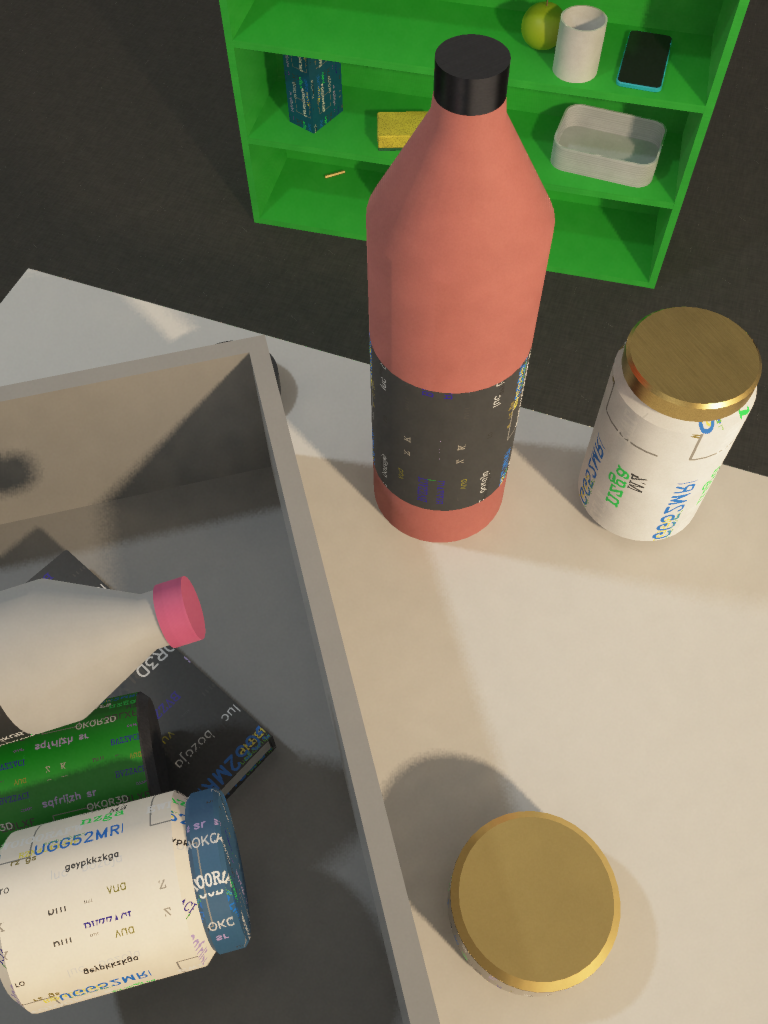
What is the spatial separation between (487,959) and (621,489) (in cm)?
27.5

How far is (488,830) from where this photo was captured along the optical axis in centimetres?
48.0

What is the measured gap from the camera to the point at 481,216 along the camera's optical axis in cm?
39.7

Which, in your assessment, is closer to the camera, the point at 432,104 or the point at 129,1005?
the point at 432,104

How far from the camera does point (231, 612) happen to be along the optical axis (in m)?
0.58

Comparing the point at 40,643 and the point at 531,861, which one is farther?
the point at 531,861

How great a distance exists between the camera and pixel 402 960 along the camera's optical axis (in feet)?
1.22

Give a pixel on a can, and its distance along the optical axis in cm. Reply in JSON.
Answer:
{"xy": [533, 904], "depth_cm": 46.1}

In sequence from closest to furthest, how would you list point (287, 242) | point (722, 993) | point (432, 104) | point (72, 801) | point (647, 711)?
point (432, 104) < point (72, 801) < point (722, 993) < point (647, 711) < point (287, 242)

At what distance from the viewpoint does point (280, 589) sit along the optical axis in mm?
589

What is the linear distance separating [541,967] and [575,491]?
11.84 inches

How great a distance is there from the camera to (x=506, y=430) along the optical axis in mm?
530

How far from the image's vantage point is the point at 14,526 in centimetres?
61.5

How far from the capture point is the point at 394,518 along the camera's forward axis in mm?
607

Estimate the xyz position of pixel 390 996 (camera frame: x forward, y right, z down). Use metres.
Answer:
(0.469, 0.003, 0.244)

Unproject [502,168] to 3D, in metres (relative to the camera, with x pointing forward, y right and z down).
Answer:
(0.391, 0.050, -0.144)

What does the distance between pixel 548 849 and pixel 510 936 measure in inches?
1.83

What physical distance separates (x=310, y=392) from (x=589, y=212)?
147.6 centimetres

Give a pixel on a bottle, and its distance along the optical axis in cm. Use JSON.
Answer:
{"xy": [81, 646], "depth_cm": 39.7}
